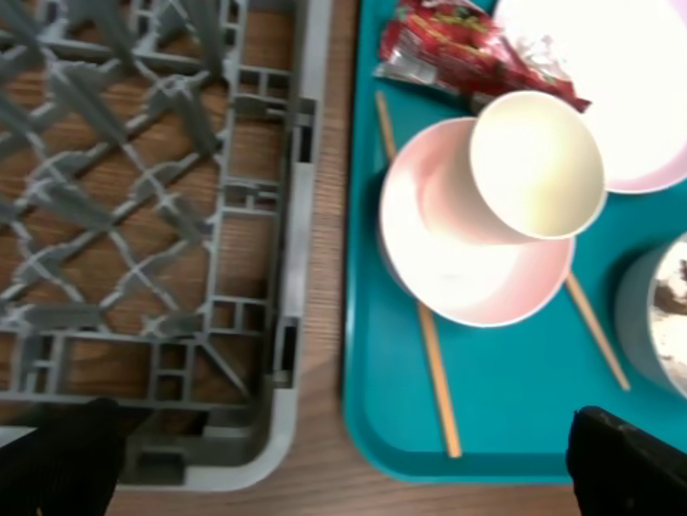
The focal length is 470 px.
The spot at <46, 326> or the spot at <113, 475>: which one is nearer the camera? the spot at <113, 475>
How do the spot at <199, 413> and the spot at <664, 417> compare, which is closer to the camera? the spot at <199, 413>
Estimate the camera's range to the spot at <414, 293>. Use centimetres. 24.5 centimetres
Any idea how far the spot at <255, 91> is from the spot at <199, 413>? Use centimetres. 19.8 centimetres
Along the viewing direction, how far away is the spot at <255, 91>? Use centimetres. 29.7 centimetres
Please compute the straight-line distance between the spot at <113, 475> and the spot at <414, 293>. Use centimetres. 17.6 centimetres
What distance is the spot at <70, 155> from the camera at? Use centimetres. 25.9 centimetres
